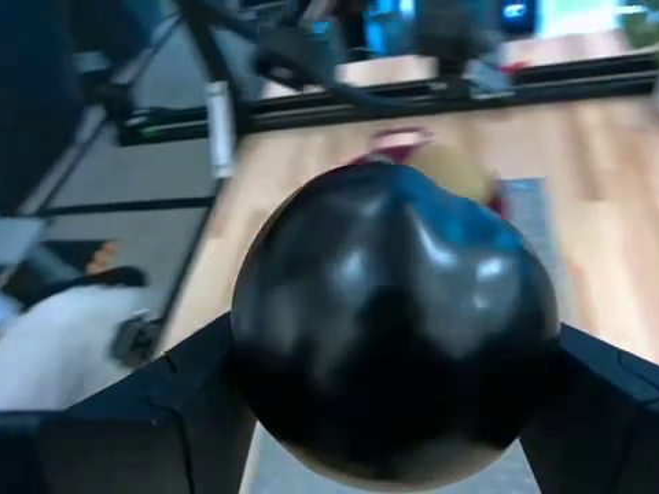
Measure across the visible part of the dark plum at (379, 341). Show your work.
True size ≈ 5.3 cm
Opposite edges: (288, 447), (492, 212)
Size in pixels = √((492 − 288)² + (447 − 212)²) = 311 px
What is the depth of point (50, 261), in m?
1.052
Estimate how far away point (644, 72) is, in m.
0.639
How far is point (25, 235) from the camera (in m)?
0.900
